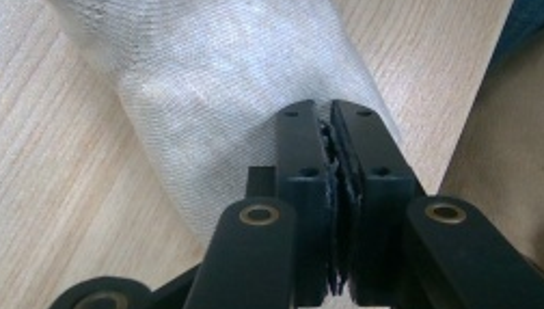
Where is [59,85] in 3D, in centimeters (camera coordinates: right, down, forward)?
(-4.9, -1.6, 11.0)

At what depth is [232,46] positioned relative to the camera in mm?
93

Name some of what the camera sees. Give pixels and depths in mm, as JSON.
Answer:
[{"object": "white knitted cloth", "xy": [188, 29], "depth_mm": 82}]

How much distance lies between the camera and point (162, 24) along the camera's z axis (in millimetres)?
79

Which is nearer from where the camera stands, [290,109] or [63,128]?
[290,109]

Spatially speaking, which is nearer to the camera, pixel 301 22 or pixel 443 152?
pixel 301 22

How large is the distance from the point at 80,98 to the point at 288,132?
5.8 centimetres

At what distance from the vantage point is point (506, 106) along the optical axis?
0.607 ft

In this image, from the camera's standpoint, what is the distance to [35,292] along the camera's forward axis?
0.351 ft

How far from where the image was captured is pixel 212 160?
0.087 metres

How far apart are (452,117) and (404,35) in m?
0.029

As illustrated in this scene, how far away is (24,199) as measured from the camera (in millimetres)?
107

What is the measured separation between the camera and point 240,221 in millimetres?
61

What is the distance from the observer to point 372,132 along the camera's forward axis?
0.265ft

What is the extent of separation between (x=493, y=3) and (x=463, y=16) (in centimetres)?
1.3

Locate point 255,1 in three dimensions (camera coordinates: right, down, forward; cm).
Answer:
(-0.3, -3.1, 9.4)
